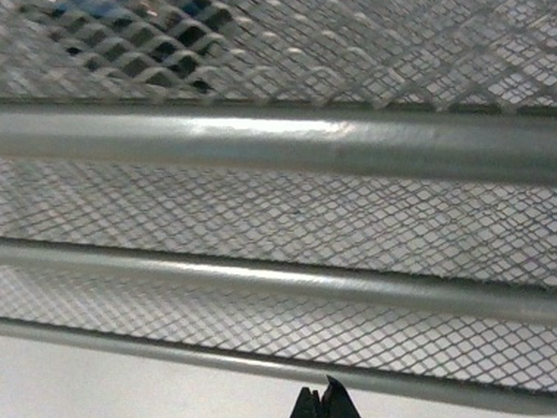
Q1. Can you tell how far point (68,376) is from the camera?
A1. 8.8 inches

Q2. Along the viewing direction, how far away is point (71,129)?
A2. 3.8 inches

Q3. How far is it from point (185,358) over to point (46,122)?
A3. 4.8 inches

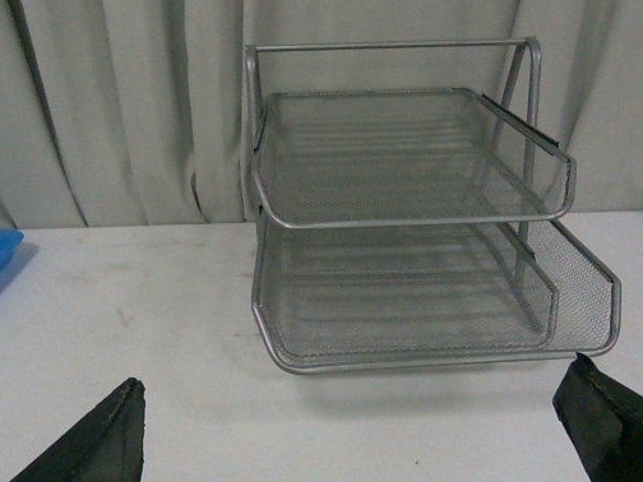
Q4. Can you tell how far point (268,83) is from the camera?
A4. 26.1 inches

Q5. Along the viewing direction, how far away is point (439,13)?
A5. 24.8 inches

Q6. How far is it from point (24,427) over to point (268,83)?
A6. 18.8 inches

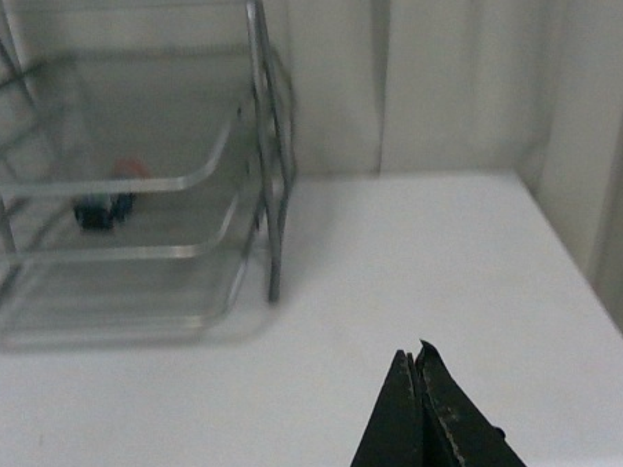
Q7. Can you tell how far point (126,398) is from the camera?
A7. 17.6 inches

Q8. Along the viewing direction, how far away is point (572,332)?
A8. 18.6 inches

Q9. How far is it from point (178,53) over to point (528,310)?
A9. 18.5 inches

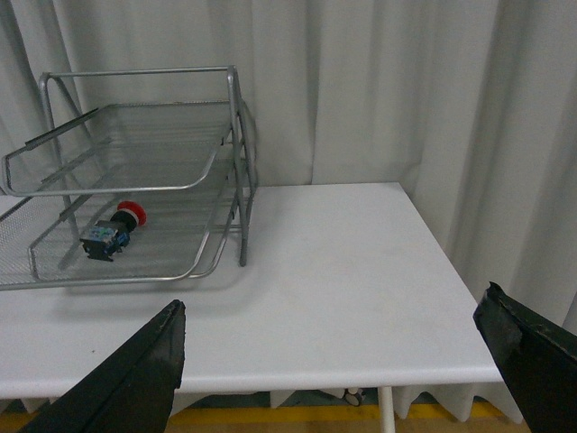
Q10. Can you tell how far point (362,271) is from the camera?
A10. 20.7 inches

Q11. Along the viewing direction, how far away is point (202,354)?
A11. 16.0 inches

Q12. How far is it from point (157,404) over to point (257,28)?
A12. 23.6 inches

